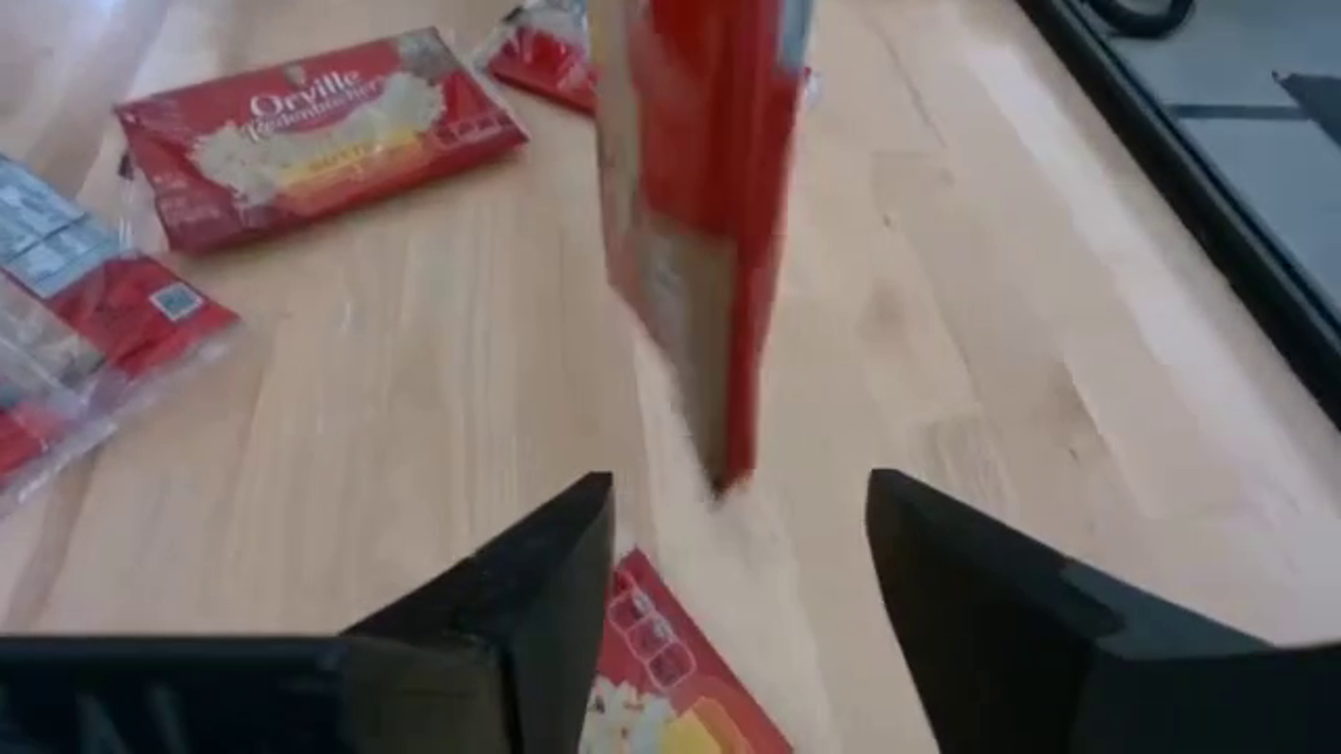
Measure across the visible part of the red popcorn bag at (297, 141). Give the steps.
Actual size ≈ 15.1 cm
Endpoints: (149, 182), (491, 89)
Size in pixels = √((491 - 149)² + (182 - 89)²) = 354 px
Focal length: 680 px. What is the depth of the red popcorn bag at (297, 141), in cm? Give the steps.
Depth = focal length × actual size / size in pixels = 680 × 15.1 / 354 = 29.0 cm
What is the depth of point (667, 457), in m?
0.24
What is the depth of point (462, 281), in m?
0.28
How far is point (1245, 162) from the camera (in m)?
1.81
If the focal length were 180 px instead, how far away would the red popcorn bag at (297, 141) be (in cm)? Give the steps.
Depth = focal length × actual size / size in pixels = 180 × 15.1 / 354 = 7.7 cm
